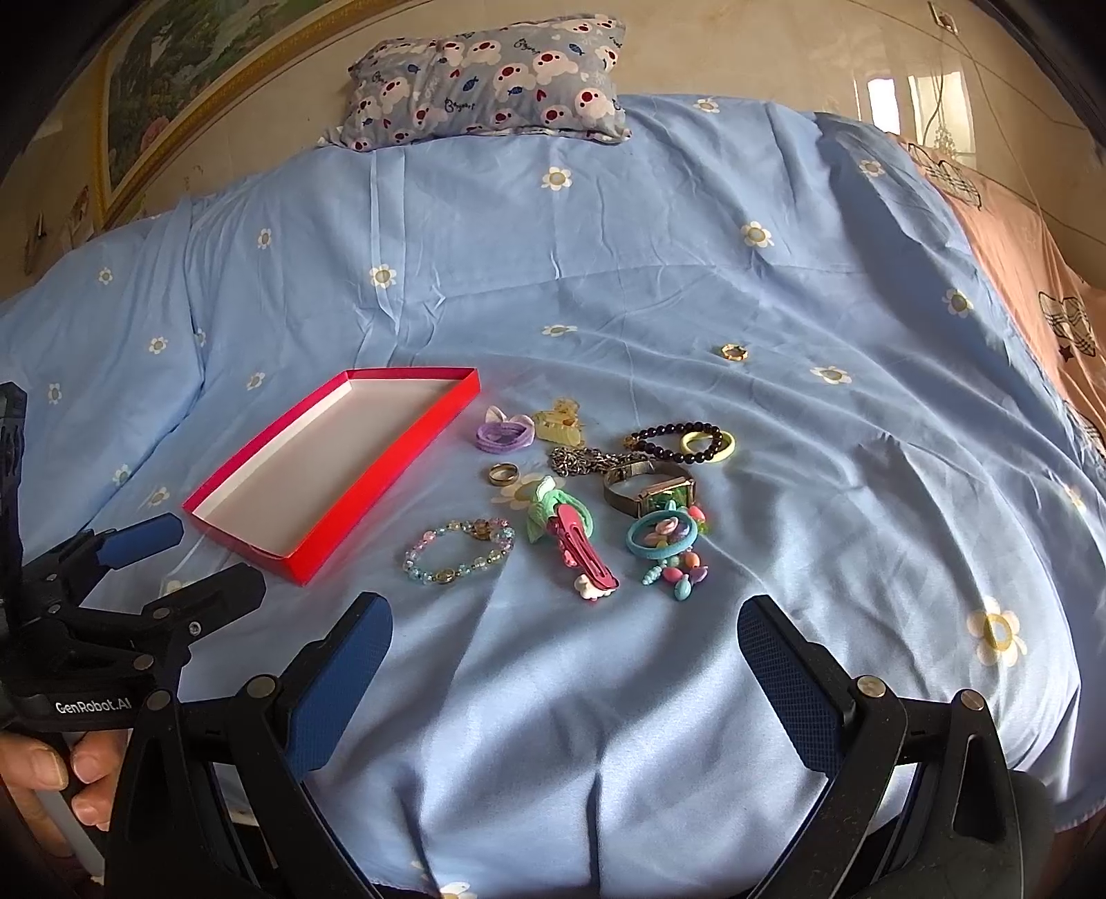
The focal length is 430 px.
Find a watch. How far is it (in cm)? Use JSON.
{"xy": [677, 488], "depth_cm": 24.9}
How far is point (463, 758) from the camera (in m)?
0.146
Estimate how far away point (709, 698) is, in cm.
15.2
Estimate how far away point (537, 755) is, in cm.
14.5
